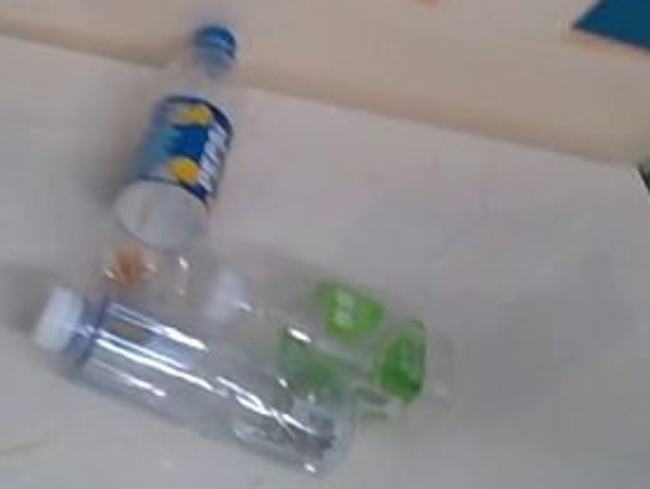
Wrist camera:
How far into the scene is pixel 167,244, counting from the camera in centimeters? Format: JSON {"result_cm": 50.8}
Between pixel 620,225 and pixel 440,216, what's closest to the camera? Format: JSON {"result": "pixel 440,216"}
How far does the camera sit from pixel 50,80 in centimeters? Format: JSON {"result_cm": 59.1}
